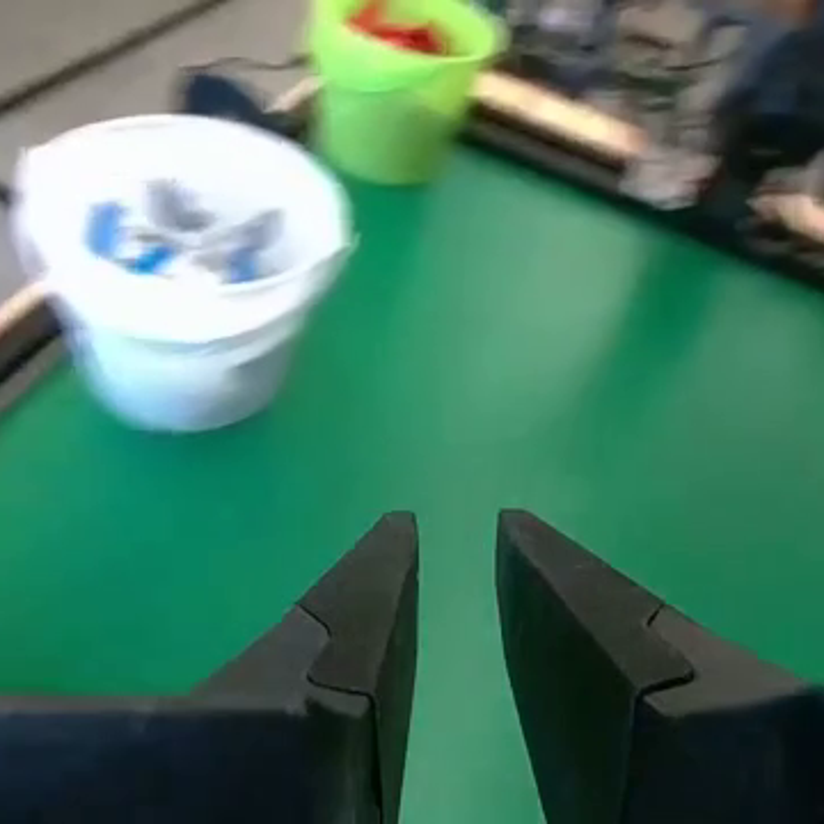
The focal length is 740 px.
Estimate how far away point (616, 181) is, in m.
0.68
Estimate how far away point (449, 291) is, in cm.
54.3
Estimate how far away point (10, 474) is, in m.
0.37
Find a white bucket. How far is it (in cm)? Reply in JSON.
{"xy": [179, 342], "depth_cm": 33.9}
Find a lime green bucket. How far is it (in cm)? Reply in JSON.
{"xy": [394, 92], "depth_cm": 54.7}
